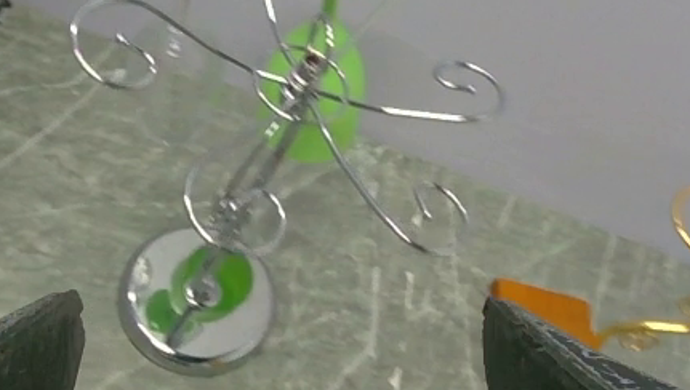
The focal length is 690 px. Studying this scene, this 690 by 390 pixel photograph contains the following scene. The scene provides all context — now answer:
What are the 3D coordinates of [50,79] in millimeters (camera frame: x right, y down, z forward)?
(-309, -121, 714)

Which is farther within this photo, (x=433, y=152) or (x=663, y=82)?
(x=433, y=152)

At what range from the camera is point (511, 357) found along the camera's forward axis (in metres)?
0.13

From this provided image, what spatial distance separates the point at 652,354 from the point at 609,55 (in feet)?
1.21

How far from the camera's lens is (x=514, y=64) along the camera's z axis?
2.396ft

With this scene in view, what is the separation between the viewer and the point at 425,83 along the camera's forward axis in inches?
30.22

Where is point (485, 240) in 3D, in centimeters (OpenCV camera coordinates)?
(16.5, 5.5, 82.3)

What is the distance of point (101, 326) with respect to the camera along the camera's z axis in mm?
602

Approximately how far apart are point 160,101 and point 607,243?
0.58 metres

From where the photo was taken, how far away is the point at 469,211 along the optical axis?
83.7 cm

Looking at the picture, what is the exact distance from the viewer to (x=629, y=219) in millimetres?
888

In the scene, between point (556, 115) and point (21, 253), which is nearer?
point (21, 253)

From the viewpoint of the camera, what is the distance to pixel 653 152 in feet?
2.60

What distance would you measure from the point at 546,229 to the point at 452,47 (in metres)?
0.28

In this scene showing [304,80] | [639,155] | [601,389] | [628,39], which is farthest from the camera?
[639,155]

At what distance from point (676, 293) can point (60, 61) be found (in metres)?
0.80

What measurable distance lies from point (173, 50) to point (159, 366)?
373mm

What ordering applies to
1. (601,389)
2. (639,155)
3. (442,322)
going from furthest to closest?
(639,155), (442,322), (601,389)

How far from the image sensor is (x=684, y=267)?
3.045 ft

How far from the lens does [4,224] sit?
2.020 ft

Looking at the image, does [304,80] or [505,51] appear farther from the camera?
[505,51]

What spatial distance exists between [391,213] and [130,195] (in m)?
0.29

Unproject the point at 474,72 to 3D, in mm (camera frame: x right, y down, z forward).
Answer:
(136, -128, 744)
